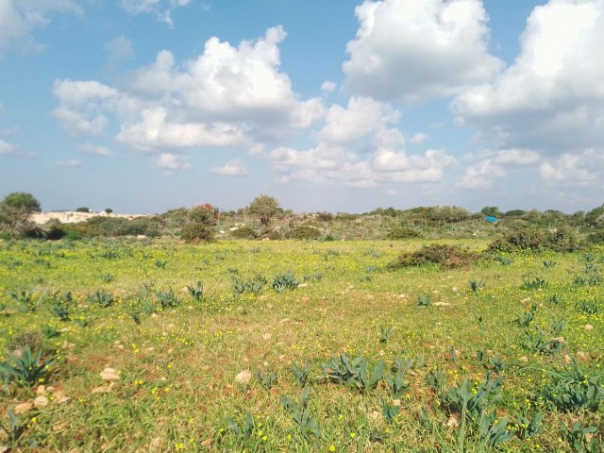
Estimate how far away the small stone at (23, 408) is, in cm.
381.6
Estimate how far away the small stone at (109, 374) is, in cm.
458.0
